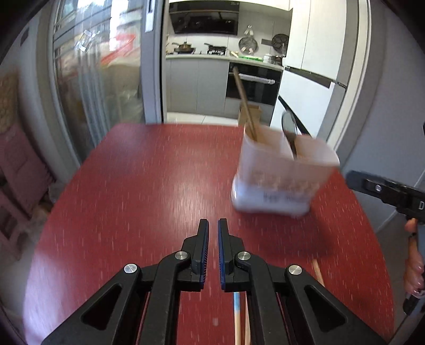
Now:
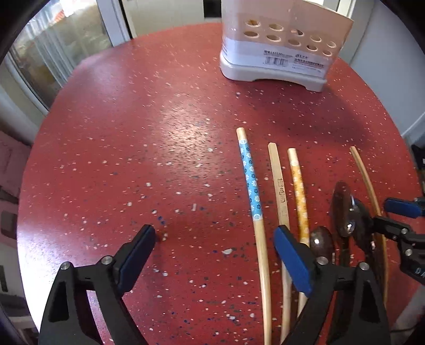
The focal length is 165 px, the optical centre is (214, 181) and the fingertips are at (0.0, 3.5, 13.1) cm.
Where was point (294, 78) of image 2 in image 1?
[283, 212]
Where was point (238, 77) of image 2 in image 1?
[243, 208]
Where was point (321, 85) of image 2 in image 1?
[303, 213]
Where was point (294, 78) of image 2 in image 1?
[282, 211]
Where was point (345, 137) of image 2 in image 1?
[312, 252]
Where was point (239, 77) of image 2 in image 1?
[244, 208]
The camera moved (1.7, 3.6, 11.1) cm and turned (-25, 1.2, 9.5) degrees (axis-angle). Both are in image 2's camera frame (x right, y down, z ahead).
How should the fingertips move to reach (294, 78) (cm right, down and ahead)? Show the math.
In image 1: (283, 212)
Lens distortion: too large to triangulate
Estimated depth ≈ 14.5 cm
Right of the camera ≈ 9.2 cm
Down from the camera ≈ -11.8 cm
From the fingertips = (right, down, depth) − fingertips = (9.2, -11.8, 14.5) − (0.0, 3.5, 13.1) = (9.2, -15.3, 1.4) cm
If I closed now, would that point be between the fingertips? no
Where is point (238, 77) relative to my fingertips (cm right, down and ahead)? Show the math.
In image 1: (243, 208)
Lens distortion: too large to triangulate
Estimated depth ≈ 15.5 cm
Right of the camera ≈ 2.6 cm
Down from the camera ≈ -11.6 cm
From the fingertips = (right, down, depth) − fingertips = (2.6, -11.6, 15.5) − (0.0, 3.5, 13.1) = (2.6, -15.1, 2.4) cm
If I closed now, would that point be between the fingertips? no
